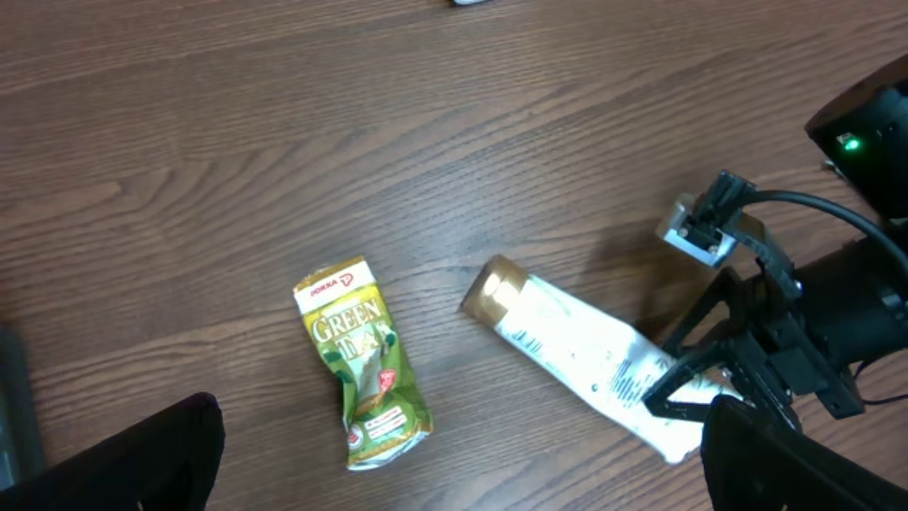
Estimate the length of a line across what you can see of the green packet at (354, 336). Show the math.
Actual size ≈ 12.7 cm
Endpoints: (331, 267), (395, 457)
Size in the image = sqrt((395 - 331)^2 + (457 - 267)^2) = 200 px
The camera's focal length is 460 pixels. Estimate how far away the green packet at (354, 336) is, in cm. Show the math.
Distance from the camera = focal length * actual size / size in the image = 460 * 12.7 / 200 = 29.2 cm
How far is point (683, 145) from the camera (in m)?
0.403
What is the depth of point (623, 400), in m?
0.310
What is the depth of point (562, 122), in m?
0.391
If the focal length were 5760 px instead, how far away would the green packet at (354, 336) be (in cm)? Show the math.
Distance from the camera = focal length * actual size / size in the image = 5760 * 12.7 / 200 = 365.8 cm
